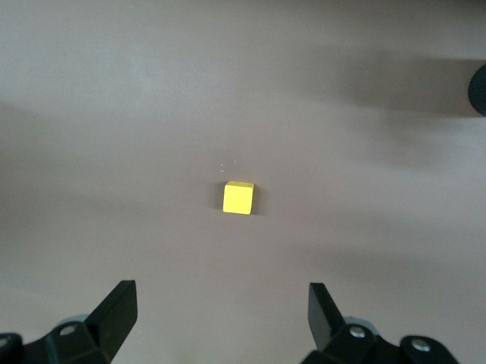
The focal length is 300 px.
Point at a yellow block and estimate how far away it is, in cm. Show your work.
Position in the image: (238, 192)
Edge pixels: (236, 212), (239, 182)
Size in the image = √((239 - 236)² + (212 - 182)²) = 30 px
Actual size ≈ 5.5 cm
Depth = focal length × actual size / size in the image = 300 × 5.5 / 30 = 55.0 cm
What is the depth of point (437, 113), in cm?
52.0
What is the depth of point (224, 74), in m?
0.540
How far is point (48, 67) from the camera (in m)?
0.564
